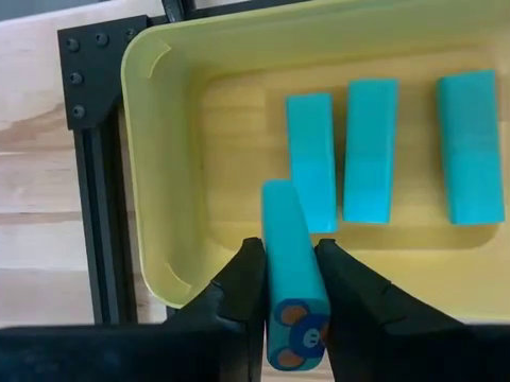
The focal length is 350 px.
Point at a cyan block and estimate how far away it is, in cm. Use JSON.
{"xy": [465, 89], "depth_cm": 16.7}
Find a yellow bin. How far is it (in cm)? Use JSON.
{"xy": [213, 69], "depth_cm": 19.8}
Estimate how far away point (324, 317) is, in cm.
7.6
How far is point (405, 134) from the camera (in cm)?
19.1
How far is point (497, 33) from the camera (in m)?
0.163
